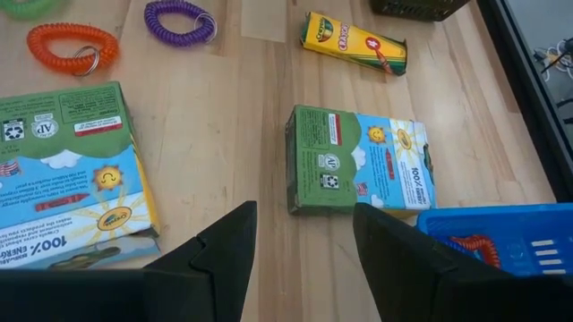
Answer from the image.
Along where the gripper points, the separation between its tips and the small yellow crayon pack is nineteen centimetres.
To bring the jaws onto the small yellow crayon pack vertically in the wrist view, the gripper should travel six centimetres up.
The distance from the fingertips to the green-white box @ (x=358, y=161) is ten centimetres.
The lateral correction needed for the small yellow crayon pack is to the right.
